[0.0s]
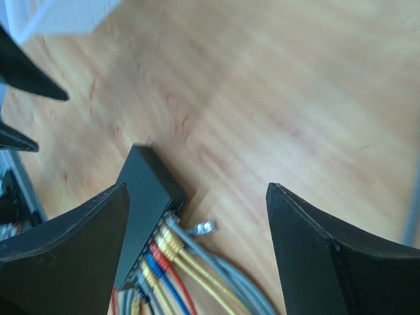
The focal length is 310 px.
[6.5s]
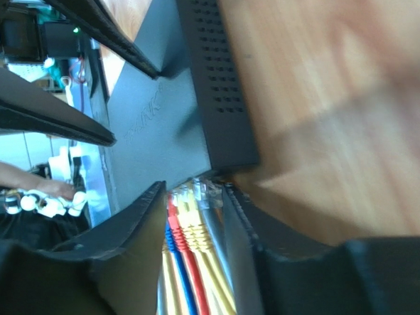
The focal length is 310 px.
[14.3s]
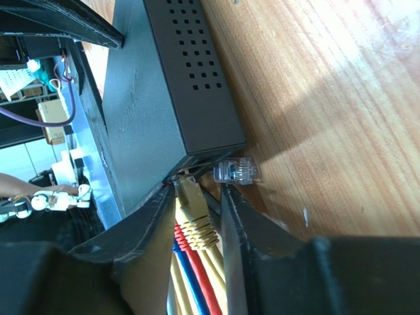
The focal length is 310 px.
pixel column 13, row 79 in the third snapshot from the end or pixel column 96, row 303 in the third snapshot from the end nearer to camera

Pixel column 96, row 303 in the third snapshot from the end

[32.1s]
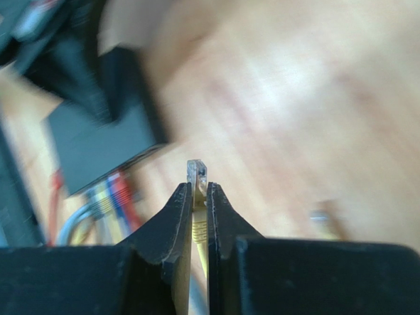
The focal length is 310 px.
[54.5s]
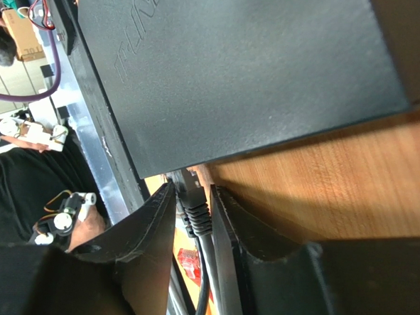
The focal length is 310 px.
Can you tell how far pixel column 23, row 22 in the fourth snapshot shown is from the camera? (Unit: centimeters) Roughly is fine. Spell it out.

Nineteen centimetres

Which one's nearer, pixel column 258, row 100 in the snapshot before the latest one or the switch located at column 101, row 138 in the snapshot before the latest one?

Pixel column 258, row 100 in the snapshot before the latest one

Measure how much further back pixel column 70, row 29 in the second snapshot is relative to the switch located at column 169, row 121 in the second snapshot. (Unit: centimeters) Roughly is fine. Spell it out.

Thirty-four centimetres

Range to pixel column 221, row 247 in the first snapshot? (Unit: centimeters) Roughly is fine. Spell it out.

Thirty-three centimetres

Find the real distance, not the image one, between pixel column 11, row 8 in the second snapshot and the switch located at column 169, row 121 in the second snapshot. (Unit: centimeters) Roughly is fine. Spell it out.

Forty-four centimetres

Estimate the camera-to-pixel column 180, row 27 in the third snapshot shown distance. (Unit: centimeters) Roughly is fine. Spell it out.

Thirteen centimetres

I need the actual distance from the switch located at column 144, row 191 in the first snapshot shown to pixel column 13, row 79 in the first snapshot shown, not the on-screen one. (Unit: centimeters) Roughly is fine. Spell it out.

Eighteen centimetres

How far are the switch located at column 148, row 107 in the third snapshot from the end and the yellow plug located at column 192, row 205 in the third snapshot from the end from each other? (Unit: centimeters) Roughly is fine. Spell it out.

Five centimetres

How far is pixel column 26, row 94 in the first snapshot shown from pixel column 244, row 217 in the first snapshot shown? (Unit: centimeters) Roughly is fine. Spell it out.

Fifty-seven centimetres

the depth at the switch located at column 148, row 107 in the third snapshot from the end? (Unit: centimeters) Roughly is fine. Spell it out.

Fourteen centimetres

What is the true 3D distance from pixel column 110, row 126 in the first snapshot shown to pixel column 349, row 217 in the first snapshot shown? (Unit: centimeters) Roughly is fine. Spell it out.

Thirty-four centimetres

